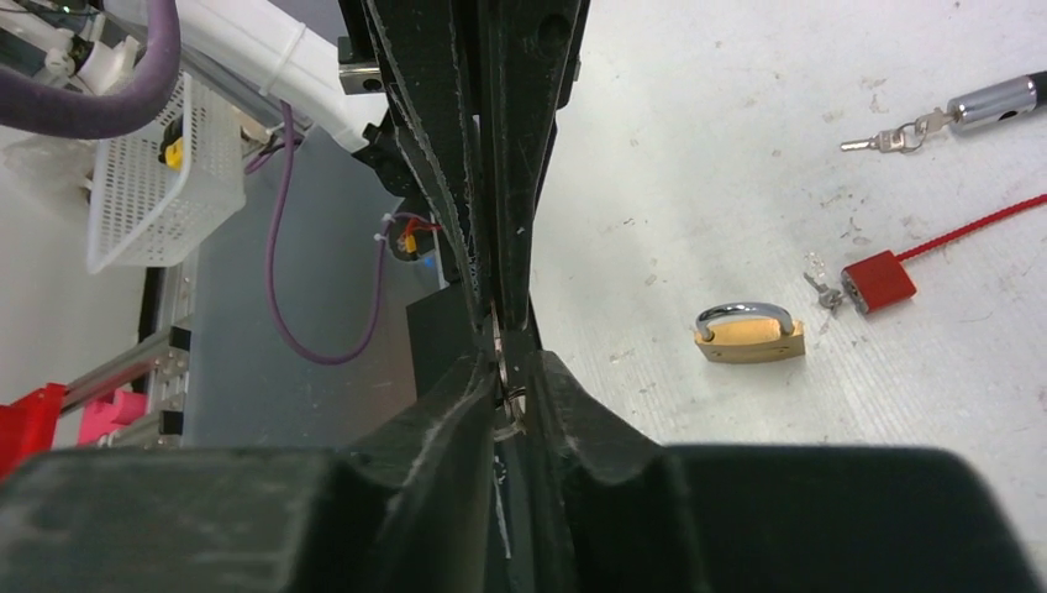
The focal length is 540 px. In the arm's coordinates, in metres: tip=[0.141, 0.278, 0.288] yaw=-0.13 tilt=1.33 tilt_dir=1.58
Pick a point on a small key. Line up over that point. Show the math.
Small key: pixel (888, 141)
Where the gripper would land: (513, 363)
Gap right in the image ≈ 0.163 m
Gap up in the image ≈ 0.223 m
Image right, in the arm's axes = (cos(yaw), sin(yaw)) = (cos(-0.13), sin(-0.13)) = (0.992, -0.130)
Image up, in the arm's axes = (-sin(yaw), cos(yaw)) = (0.130, 0.992)
Move = gap right × image right + gap up × image up = 0.163 × (0.992, -0.130) + 0.223 × (0.130, 0.992) = (0.191, 0.200) m
New position = tip + move = (0.141, 0.278) + (0.191, 0.200) = (0.332, 0.478) m
Distance to move = √(0.191² + 0.200²) = 0.277 m
Lined up before moving (within 0.02 m)? 0.277 ≥ 0.02, so no
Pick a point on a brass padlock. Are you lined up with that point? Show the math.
Brass padlock: pixel (764, 339)
Where the gripper would land: (513, 363)
Gap right in the image ≈ 0.055 m
Gap up in the image ≈ 0.071 m
Image right, in the arm's axes = (cos(yaw), sin(yaw)) = (cos(-0.13), sin(-0.13)) = (0.992, -0.130)
Image up, in the arm's axes = (-sin(yaw), cos(yaw)) = (0.130, 0.992)
Move = gap right × image right + gap up × image up = 0.055 × (0.992, -0.130) + 0.071 × (0.130, 0.992) = (0.064, 0.063) m
New position = tip + move = (0.141, 0.278) + (0.064, 0.063) = (0.205, 0.341) m
Distance to move = √(0.064² + 0.063²) = 0.090 m
Lined up (within 0.02 m)? 0.090 ≥ 0.02, so no
